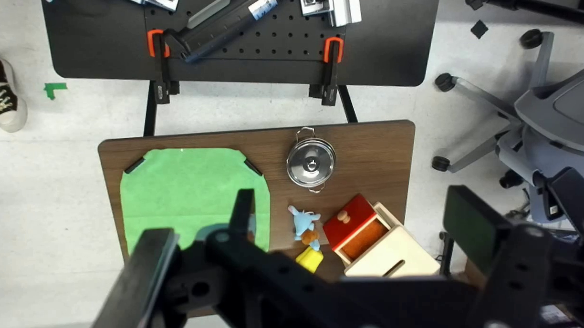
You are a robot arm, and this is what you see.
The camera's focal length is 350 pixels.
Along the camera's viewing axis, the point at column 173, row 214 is 716 mm out.
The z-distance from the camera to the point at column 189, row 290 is 111 mm.
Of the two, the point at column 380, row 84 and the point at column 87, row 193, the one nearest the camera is the point at column 380, row 84.
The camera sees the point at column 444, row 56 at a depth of 1503 mm.
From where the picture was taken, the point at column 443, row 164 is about 1631 mm away.
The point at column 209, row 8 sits 568 mm from the camera.
